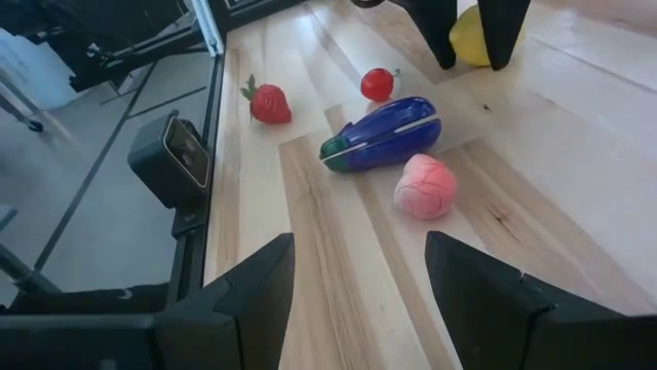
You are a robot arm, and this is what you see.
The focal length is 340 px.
how far left-right is the purple eggplant relative to the hand
Report lengths in centimetres.
=> 1.9 cm to the right
Do we move right or left to line up with the strawberry?
A. right
B. left
=> B
on the wrist cam picture how far up or down is the purple eggplant from where the fingers aim
Report lengths in centimetres.
=> 1.7 cm up
to reach the pink fruit the gripper should move how much each direction in its frame
A. 3.4 cm to the right, 0.1 cm up, 5.0 cm forward
B. 3.4 cm to the left, 0.1 cm up, 5.0 cm forward
=> A
Along the approach direction, how far must the gripper still advance to reach the strawberry?
A. 18.3 cm
B. 27.5 cm
=> A
Let me know the depth of the purple eggplant.
A. 28.7 cm
B. 19.1 cm
=> B
